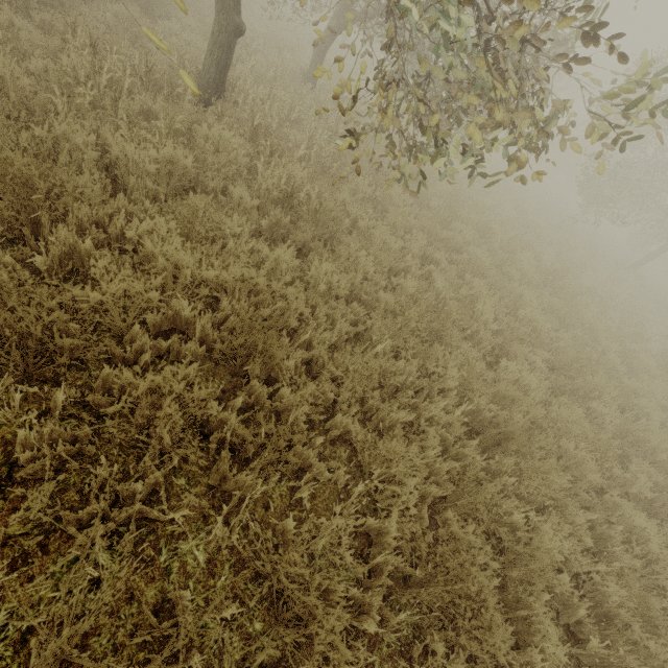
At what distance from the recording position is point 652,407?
250 inches

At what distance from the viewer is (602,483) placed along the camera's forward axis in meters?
4.68

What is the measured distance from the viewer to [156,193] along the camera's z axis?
4.08 meters

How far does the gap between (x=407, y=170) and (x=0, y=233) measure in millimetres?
4474

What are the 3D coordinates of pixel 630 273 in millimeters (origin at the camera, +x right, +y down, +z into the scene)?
(15420, -3116, 17344)

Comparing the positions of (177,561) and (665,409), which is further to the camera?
(665,409)

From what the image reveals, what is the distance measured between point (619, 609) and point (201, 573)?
12.9 ft

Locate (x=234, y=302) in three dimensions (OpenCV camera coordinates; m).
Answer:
(-1.00, -0.32, 3.36)

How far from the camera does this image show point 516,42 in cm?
297

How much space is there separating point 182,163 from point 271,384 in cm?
306

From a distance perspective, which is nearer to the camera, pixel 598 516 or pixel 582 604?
pixel 582 604

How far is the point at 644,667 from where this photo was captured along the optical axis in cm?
279

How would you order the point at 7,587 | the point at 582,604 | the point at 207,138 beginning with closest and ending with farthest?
the point at 7,587 → the point at 582,604 → the point at 207,138

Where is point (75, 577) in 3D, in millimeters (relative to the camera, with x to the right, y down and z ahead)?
(-1505, 1420, 1946)

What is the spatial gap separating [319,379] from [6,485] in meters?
2.42

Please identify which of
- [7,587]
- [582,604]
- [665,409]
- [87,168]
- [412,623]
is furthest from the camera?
[665,409]

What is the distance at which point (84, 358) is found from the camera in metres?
2.69

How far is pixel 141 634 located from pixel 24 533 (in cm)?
90

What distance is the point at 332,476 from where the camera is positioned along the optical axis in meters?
3.07

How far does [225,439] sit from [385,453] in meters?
1.39

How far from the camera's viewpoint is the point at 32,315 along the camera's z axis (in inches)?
83.8

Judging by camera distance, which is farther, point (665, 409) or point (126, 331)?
point (665, 409)

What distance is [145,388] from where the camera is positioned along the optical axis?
7.29 feet
